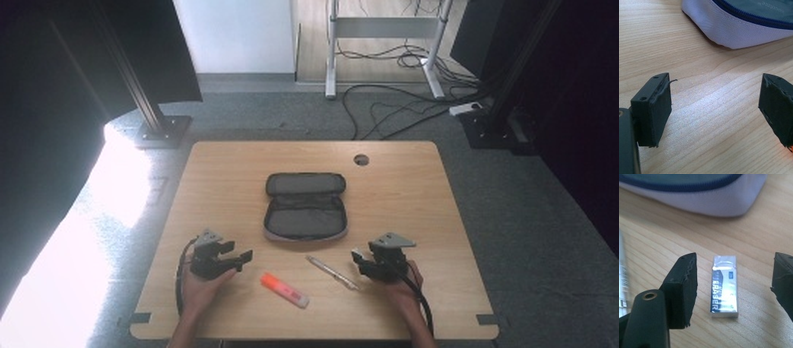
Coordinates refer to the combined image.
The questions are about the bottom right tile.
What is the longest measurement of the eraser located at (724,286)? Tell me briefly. End to end, the eraser located at (724,286) spans about 44 mm.
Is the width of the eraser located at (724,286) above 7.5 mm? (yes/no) Yes
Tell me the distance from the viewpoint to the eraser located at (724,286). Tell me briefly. From the lens, the eraser located at (724,286) is about 112 mm away.
